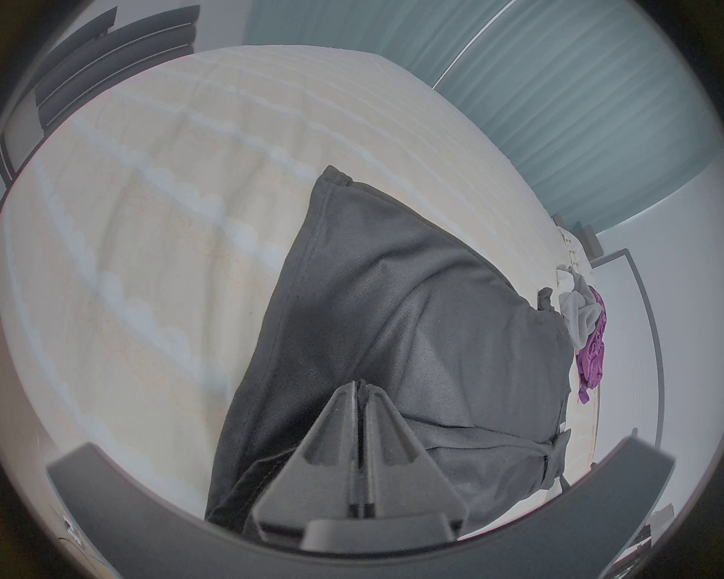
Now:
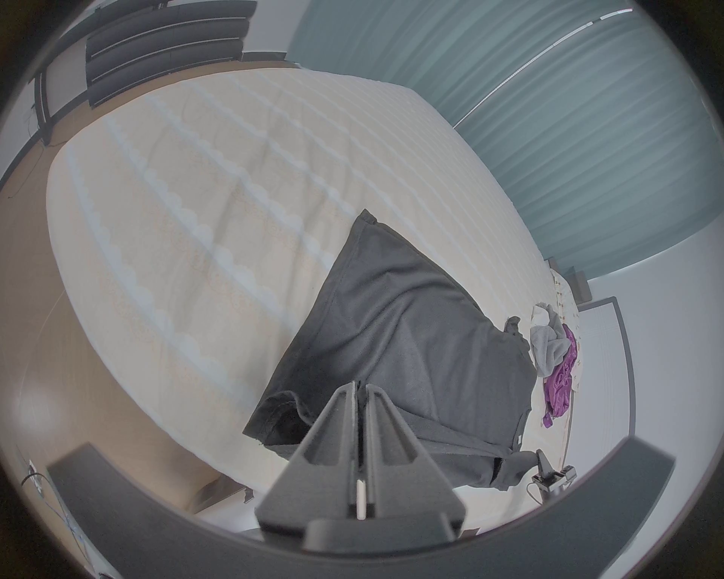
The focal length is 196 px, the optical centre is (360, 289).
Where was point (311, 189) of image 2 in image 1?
[242, 154]
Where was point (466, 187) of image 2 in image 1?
[461, 142]
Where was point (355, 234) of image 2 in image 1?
[318, 205]
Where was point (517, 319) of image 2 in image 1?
[549, 291]
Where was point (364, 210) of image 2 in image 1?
[329, 167]
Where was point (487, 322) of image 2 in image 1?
[524, 304]
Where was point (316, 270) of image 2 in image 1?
[252, 280]
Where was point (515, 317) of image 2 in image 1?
[547, 289]
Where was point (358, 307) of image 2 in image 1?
[338, 331]
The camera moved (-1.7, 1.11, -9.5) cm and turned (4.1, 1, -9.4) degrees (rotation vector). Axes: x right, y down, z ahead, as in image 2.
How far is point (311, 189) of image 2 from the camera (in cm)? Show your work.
Match in image 1: (242, 154)
Lens distortion: too large to triangulate
Depth by eye ≈ 22.4 cm
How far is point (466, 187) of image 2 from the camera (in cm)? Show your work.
Match in image 1: (461, 142)
Lens distortion: too large to triangulate
Depth by eye ≈ 53.2 cm
